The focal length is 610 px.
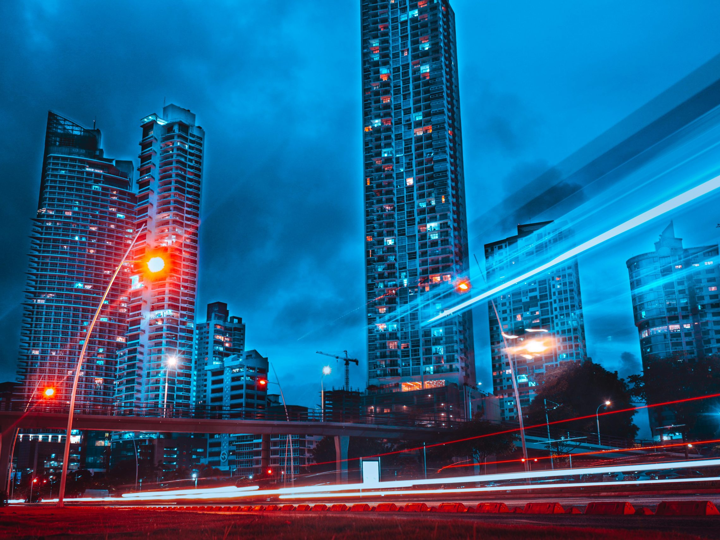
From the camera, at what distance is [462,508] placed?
17.6 metres

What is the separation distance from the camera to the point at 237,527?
11.6m

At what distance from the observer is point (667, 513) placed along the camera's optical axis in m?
12.6

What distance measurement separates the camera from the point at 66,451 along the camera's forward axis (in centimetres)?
3293

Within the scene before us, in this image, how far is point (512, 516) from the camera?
45.6ft

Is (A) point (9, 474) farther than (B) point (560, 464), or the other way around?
(B) point (560, 464)

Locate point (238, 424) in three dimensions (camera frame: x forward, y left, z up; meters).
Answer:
(63.31, 12.58, -16.05)

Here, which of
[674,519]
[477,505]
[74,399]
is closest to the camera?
[674,519]

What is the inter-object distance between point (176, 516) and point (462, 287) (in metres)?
22.1

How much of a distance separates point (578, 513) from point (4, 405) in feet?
166

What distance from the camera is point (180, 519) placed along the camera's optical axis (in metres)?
15.2

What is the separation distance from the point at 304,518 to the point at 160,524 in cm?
320

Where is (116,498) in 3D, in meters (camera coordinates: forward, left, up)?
(59.75, 24.00, -22.49)

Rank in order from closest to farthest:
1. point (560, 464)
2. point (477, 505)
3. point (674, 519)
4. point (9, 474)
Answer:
1. point (674, 519)
2. point (477, 505)
3. point (9, 474)
4. point (560, 464)

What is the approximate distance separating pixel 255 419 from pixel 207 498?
13.4 m

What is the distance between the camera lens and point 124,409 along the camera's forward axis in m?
55.8

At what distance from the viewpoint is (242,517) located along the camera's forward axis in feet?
51.7

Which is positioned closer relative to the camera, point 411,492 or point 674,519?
point 674,519

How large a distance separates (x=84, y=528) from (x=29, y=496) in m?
71.7

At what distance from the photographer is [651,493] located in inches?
971

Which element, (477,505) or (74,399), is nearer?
(477,505)

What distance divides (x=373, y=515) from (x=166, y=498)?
4149 cm

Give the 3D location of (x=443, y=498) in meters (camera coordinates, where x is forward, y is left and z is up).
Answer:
(31.16, -4.24, -11.61)
